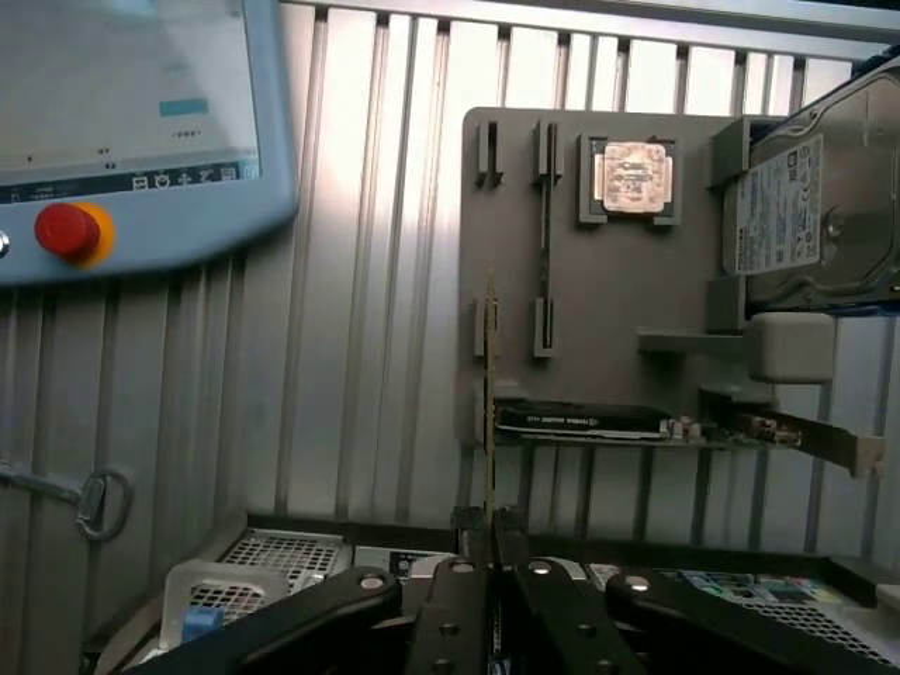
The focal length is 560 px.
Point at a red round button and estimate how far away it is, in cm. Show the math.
Position in the image: (66, 231)
Endpoints: (56, 254), (79, 208)
Span in the image = sqrt((79 - 56)^2 + (254 - 208)^2) = 51 px
Physical span ≈ 2.7 cm
Distance = focal length * physical span / span in the image = 560 * 2.7 / 51 = 29.6 cm
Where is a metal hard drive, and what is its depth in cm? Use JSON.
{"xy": [813, 203], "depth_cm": 26.9}
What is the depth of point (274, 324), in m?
0.357
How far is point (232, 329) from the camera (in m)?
0.357
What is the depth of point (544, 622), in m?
0.086
